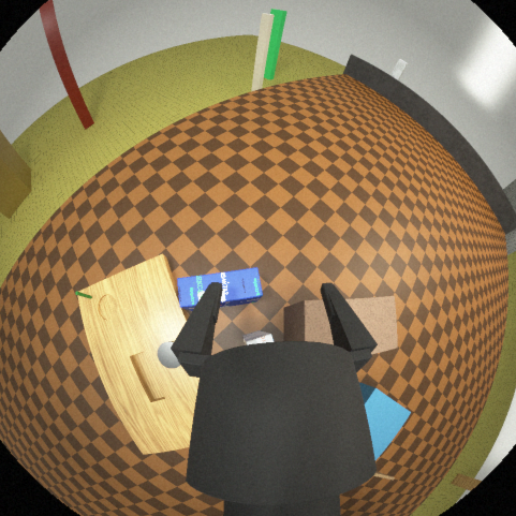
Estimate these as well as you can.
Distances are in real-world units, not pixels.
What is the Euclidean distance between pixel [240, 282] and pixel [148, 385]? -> Around 0.16 m.
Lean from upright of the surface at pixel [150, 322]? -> Around 90°.
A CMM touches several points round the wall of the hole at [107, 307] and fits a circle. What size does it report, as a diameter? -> Around 0.03 m.
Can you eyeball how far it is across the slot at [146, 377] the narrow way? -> Around 0.02 m.
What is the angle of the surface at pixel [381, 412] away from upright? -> Around 90°.
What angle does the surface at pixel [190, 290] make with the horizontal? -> Around 0°.
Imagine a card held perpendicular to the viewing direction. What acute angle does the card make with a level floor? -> Around 20°.
